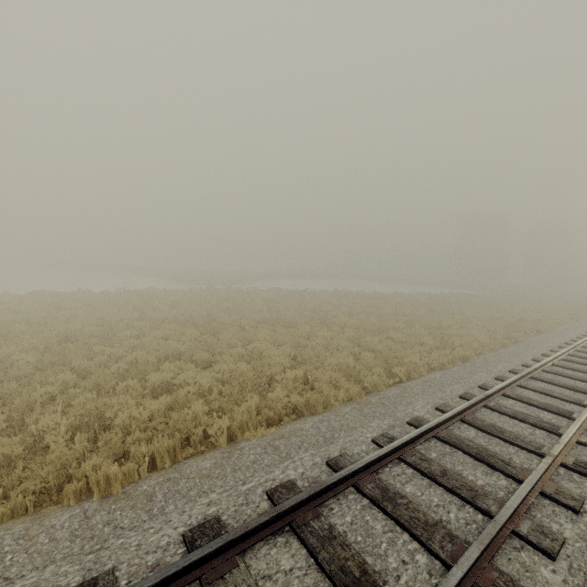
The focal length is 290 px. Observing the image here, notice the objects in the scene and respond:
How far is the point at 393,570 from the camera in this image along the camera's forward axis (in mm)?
3035

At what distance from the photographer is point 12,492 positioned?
166 inches

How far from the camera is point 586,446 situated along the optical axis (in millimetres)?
5324

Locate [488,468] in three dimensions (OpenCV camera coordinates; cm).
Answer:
(309, 277, 466)

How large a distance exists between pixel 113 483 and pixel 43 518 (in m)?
0.76

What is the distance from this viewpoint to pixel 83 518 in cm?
361

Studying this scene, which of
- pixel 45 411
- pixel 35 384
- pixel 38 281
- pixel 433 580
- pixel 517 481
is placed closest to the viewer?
pixel 433 580

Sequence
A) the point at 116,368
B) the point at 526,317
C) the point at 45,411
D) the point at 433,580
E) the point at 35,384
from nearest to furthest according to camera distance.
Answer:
the point at 433,580, the point at 45,411, the point at 35,384, the point at 116,368, the point at 526,317

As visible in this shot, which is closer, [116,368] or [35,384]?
[35,384]

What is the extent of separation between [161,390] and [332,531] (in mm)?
6173

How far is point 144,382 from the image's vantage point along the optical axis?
778 centimetres

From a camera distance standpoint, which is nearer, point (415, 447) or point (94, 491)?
point (94, 491)

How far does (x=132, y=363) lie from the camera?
912 centimetres

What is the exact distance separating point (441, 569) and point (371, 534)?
0.74 metres

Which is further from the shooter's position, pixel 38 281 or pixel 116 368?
pixel 38 281

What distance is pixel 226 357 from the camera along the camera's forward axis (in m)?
9.41

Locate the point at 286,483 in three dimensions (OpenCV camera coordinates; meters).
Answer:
(-0.09, 2.63, 4.05)

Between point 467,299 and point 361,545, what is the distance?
32.2m

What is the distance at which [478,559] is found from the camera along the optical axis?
299 cm

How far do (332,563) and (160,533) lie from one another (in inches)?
76.2

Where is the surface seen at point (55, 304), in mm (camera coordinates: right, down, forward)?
(-13165, 583, 16234)
